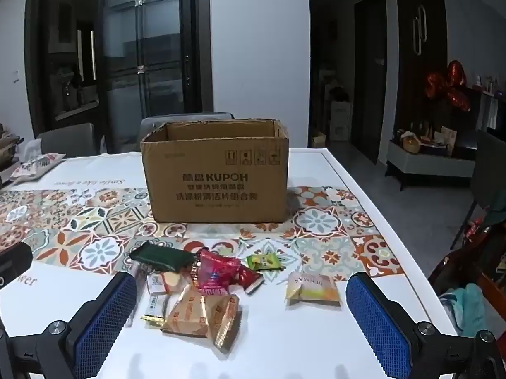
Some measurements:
(1) Looking at the picture, what's the actual width of the cardboard box at (x=211, y=171)?
Solution: About 22.8 centimeters
(2) Depth comparison between the yellow packet at (x=305, y=287) and the small green packet at (x=259, y=262): which is farther?
Solution: The small green packet
(3) distance the small green packet at (x=259, y=262) and the cardboard box at (x=211, y=171)
Solution: About 15.6 centimeters
